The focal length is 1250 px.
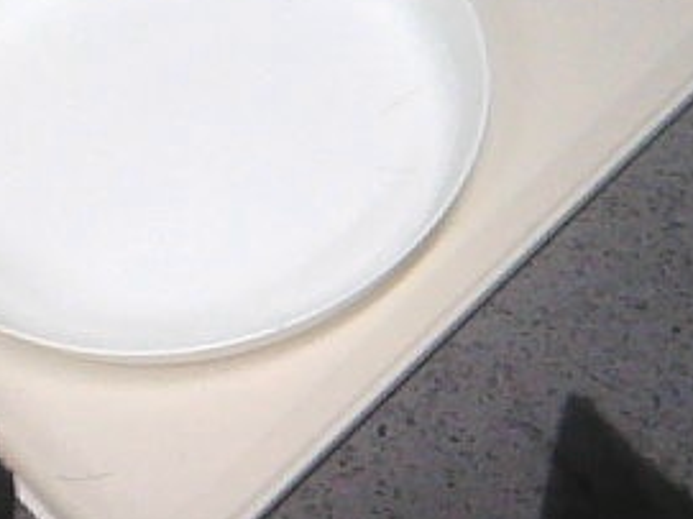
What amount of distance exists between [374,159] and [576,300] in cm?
7.1

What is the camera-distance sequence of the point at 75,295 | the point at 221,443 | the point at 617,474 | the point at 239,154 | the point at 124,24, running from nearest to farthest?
the point at 617,474 < the point at 221,443 < the point at 75,295 < the point at 239,154 < the point at 124,24

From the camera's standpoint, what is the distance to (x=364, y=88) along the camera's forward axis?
38.1 cm

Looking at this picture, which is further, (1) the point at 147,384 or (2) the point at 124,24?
(2) the point at 124,24

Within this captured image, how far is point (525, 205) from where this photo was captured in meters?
0.358

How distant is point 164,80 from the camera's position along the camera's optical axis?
0.387 meters

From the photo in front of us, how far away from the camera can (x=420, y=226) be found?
0.350 m

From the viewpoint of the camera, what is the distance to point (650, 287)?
34.2cm

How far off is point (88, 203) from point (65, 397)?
0.062 metres

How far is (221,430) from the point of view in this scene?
321 mm

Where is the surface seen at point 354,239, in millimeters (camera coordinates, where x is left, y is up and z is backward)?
(-2, 6, -350)

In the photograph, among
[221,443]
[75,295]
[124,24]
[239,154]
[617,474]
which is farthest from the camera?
[124,24]

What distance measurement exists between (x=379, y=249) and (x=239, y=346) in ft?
0.165

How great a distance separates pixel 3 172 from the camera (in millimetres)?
368

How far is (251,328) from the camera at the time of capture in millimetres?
334

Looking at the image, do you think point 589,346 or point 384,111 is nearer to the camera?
point 589,346

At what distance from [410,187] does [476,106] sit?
3.1cm

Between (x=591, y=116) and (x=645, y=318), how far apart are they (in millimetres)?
69

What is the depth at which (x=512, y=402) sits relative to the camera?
0.324 m

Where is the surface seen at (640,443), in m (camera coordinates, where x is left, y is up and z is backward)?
(-0.072, -0.045, -0.317)

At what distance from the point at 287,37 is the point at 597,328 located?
13.6 cm

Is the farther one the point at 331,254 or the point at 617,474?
the point at 331,254

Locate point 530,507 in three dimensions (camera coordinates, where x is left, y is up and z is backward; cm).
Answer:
(-4.4, -6.0, -30.8)
